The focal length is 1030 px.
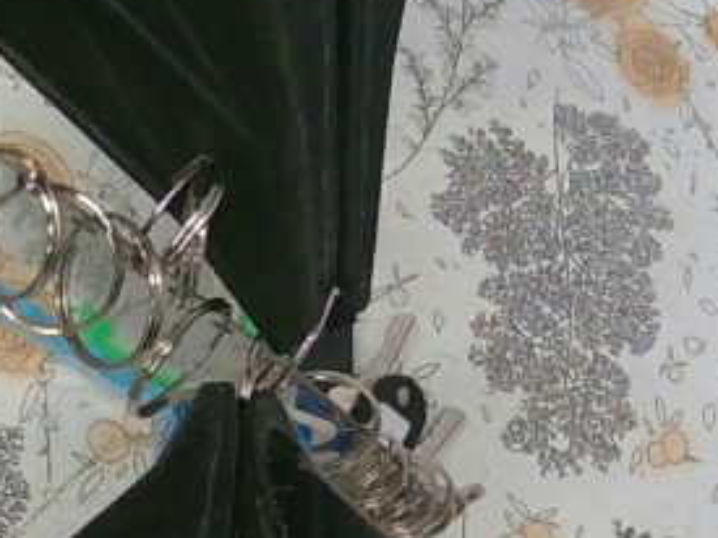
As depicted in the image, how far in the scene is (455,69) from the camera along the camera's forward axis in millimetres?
361

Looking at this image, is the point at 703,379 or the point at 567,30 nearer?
the point at 703,379

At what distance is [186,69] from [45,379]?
0.164m

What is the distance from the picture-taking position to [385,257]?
1.084ft

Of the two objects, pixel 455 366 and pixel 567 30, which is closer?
pixel 455 366

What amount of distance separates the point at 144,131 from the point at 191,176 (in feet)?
0.044

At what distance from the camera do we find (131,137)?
159 millimetres

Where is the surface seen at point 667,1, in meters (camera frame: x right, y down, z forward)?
(0.115, -0.101, 0.401)

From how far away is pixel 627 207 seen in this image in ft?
1.204

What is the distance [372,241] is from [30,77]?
0.059m

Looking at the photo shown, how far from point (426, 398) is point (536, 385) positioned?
0.039 metres

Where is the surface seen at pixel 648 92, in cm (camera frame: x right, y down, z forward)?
(10.4, -6.4, 38.5)

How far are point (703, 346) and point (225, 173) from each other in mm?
252

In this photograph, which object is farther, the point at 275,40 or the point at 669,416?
the point at 669,416

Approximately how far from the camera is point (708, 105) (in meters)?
0.393

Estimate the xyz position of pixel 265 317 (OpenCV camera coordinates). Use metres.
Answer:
(-0.015, 0.008, 0.161)

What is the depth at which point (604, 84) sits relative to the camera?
38.0 cm

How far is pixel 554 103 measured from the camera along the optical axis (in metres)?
0.370

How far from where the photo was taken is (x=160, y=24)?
14.4 centimetres

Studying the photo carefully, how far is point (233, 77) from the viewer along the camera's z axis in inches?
5.60

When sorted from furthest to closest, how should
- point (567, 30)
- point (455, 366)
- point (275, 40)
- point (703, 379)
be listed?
point (567, 30) → point (703, 379) → point (455, 366) → point (275, 40)

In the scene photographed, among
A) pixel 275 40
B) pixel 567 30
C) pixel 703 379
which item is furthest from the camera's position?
pixel 567 30

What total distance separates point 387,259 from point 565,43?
11.3cm
